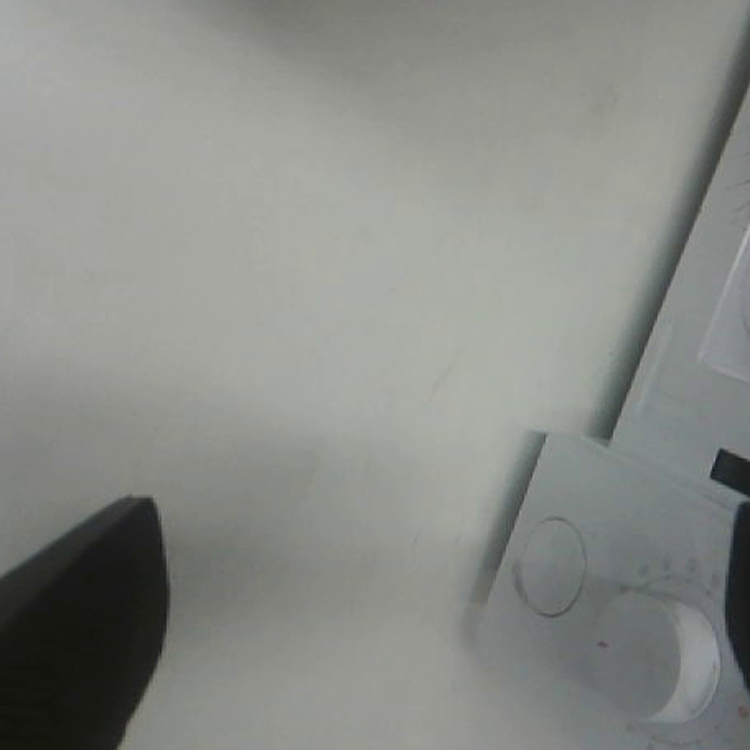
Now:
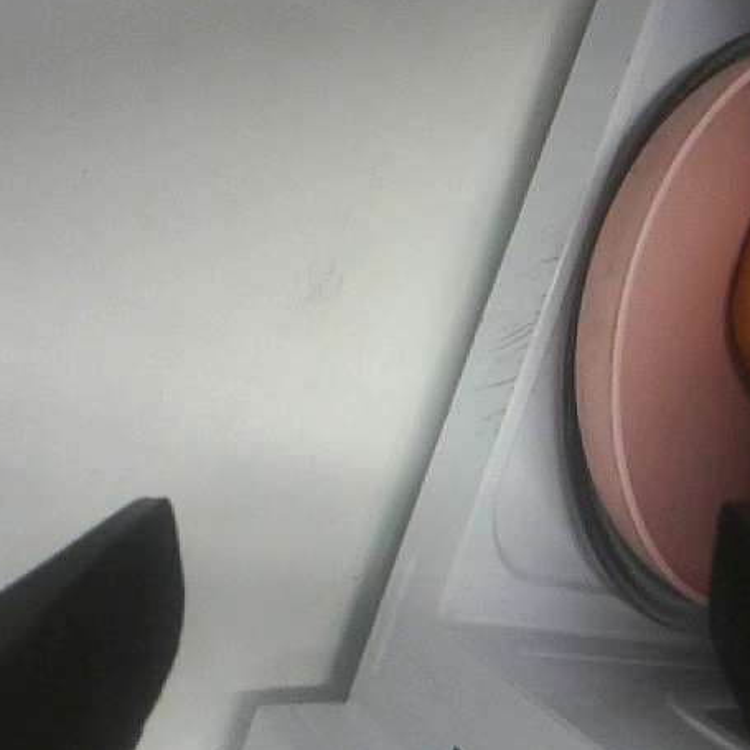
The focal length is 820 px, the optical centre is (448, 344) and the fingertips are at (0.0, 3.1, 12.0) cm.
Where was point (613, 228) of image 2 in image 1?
out of view
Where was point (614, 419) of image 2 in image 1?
out of view
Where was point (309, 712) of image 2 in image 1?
[585, 439]
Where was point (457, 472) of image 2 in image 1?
[711, 253]
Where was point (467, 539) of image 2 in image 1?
[720, 307]
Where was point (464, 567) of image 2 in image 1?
[717, 328]
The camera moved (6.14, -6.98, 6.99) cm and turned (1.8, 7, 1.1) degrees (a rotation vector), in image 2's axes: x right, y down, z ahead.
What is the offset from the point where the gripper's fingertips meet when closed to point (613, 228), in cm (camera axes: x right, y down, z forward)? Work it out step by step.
Same point in image 1: out of view, so can't triangulate
Depth by eye ≈ 25.2 cm
Right of the camera = (x - centre x) × depth / focal length = (613 - 448) × 25.2 / 820 = 5.1 cm
Down from the camera = (y - centre y) × depth / focal length = (228 - 344) × 25.2 / 820 = -3.6 cm
Offset = (right, down, depth) - fingertips = (5.1, -3.6, 25.2) - (0.0, 3.1, 12.0) = (5.1, -6.7, 13.2) cm
Between the fingers? no
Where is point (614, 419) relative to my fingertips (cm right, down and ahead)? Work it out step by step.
Same point in image 1: out of view, so can't triangulate
Depth by eye ≈ 24.6 cm
Right of the camera = (x - centre x) × depth / focal length = (614 - 448) × 24.6 / 820 = 5.0 cm
Down from the camera = (y - centre y) × depth / focal length = (419 - 344) × 24.6 / 820 = 2.2 cm
Offset = (right, down, depth) - fingertips = (5.0, 2.2, 24.6) - (0.0, 3.1, 12.0) = (5.0, -0.9, 12.6) cm
Between the fingers? no
